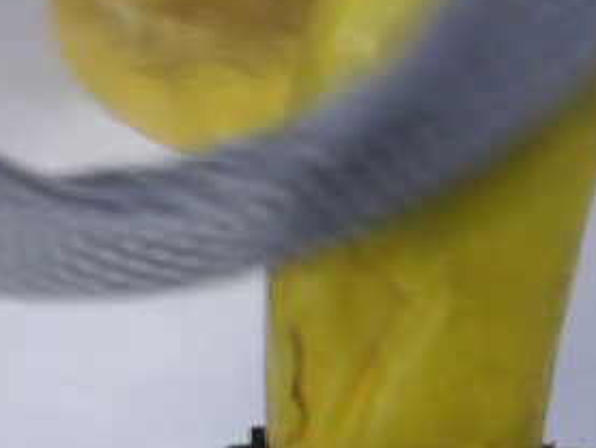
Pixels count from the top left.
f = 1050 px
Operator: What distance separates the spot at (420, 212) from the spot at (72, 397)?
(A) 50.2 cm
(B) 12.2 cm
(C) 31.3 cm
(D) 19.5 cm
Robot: (D)
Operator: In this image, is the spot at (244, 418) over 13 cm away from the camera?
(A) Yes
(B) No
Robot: (A)
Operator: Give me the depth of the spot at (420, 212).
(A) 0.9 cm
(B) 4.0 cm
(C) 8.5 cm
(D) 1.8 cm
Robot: (C)
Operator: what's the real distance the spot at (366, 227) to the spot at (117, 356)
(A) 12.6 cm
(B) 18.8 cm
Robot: (B)
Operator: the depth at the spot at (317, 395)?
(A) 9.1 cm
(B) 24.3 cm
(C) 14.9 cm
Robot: (A)
